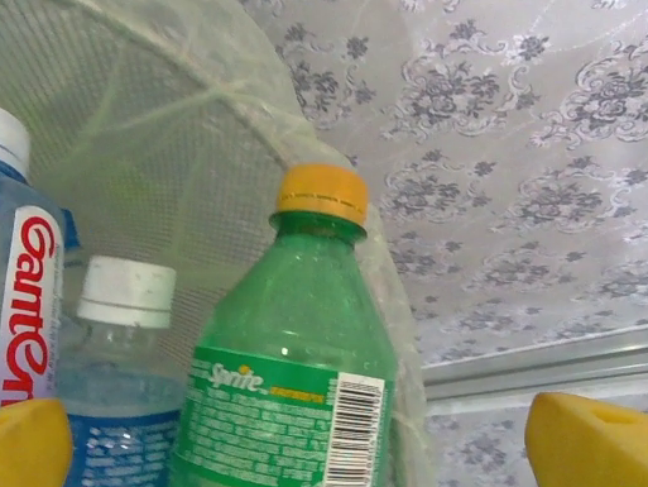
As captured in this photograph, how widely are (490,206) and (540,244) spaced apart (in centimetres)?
5.6

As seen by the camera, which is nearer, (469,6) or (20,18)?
(20,18)

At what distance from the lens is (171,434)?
0.473 ft

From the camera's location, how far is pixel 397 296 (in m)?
0.184

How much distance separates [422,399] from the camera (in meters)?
0.172

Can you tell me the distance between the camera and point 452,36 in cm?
24.9

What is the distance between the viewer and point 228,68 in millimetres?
168

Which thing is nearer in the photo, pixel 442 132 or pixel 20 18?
pixel 20 18

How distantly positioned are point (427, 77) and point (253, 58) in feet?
0.429

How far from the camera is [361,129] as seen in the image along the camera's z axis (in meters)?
0.309

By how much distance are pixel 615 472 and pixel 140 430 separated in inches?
4.54

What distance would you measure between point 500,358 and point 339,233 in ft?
1.417

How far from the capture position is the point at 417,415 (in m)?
0.169

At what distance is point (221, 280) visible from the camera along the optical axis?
21.2 centimetres

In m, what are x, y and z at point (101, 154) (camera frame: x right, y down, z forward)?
(-0.092, -0.037, 0.198)

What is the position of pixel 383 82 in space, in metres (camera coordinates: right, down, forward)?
(0.033, -0.090, 0.278)

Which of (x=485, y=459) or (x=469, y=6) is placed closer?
(x=469, y=6)

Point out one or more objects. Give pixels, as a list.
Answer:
- green bottle (286, 399)
